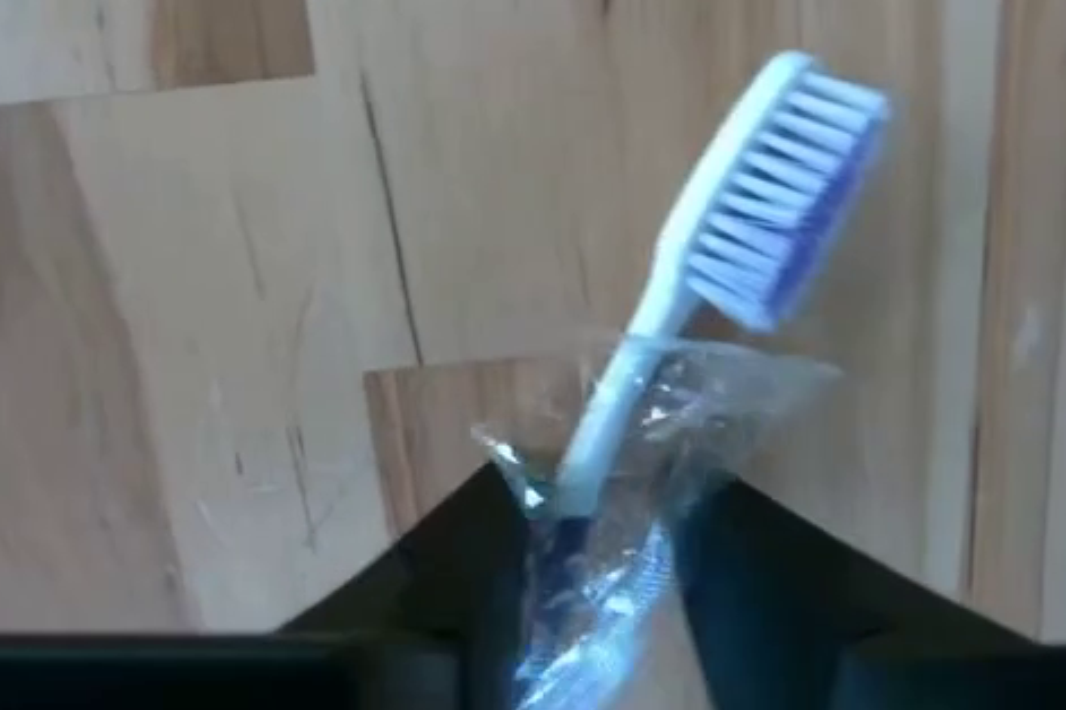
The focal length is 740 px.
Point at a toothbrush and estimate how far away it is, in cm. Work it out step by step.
Position in the image: (775, 184)
Endpoints: (653, 268), (769, 330)
Size in the image = sqrt((769 - 653)^2 + (330 - 268)^2) = 132 px
Physical size ≈ 1.5 cm
Depth = focal length * physical size / size in the image = 740 * 1.5 / 132 = 8.4 cm
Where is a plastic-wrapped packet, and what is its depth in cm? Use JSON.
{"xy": [723, 390], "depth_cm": 8.9}
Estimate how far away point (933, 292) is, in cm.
9.4
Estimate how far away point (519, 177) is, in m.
0.09
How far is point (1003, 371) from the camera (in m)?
0.10
